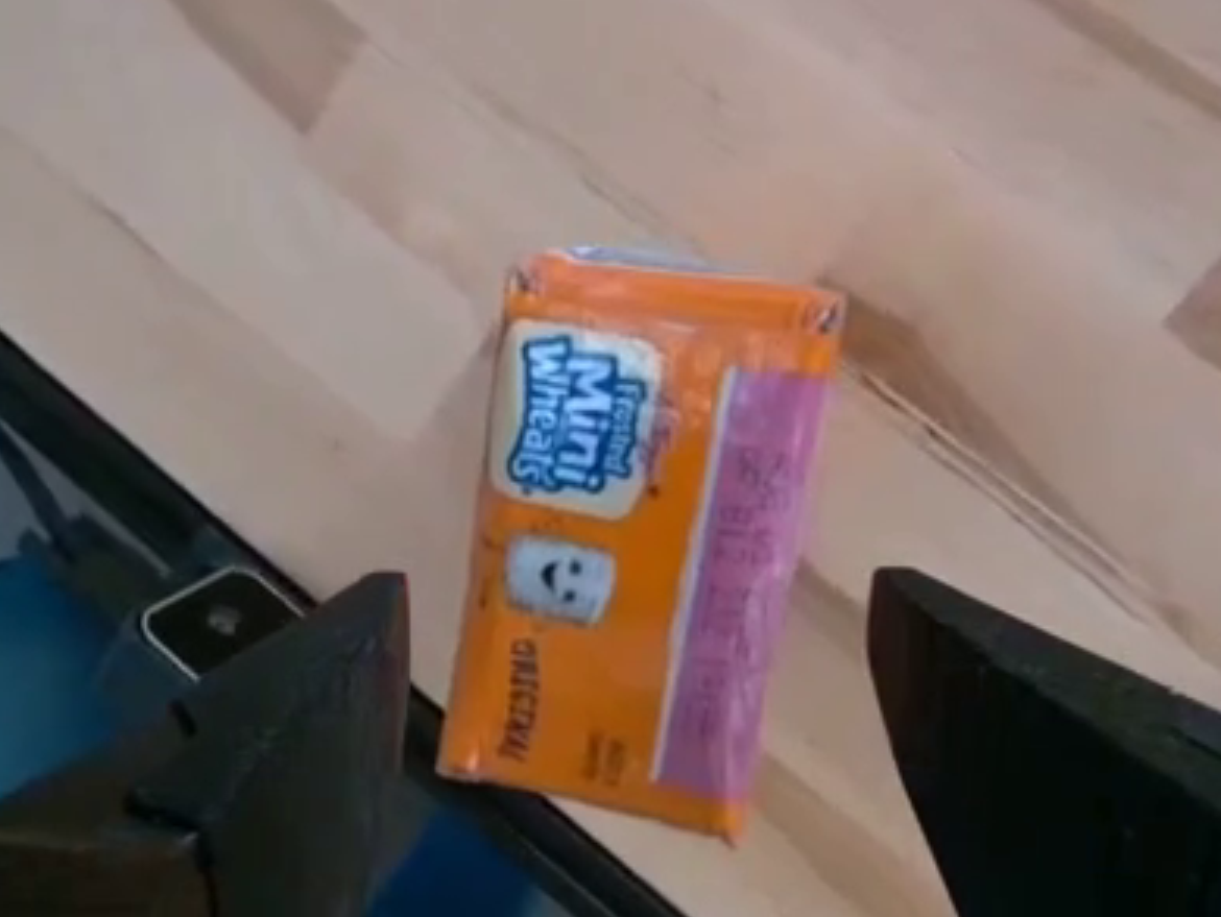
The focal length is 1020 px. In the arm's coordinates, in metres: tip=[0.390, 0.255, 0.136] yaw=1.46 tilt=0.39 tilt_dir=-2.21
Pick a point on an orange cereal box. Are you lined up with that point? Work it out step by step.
Orange cereal box: at (665, 367)
Where the gripper would land: (683, 571)
Gap right in the picture ≈ -0.003 m
Gap up in the picture ≈ 0.025 m
Picture right, in the arm's axes = (cos(yaw), sin(yaw)) = (cos(1.46), sin(1.46)) = (0.111, 0.994)
Picture up, in the arm's axes = (-sin(yaw), cos(yaw)) = (-0.994, 0.111)
Move = gap right × picture right + gap up × picture up = -0.003 × (0.111, 0.994) + 0.025 × (-0.994, 0.111) = (-0.025, 0.000) m
Target = tip + move = (0.390, 0.255) + (-0.025, 0.000) = (0.365, 0.255) m
Distance to move = √((-0.025)² + 0.000²) = 0.025 m
Lined up (within 0.02 m)? 0.025 ≥ 0.02, so no
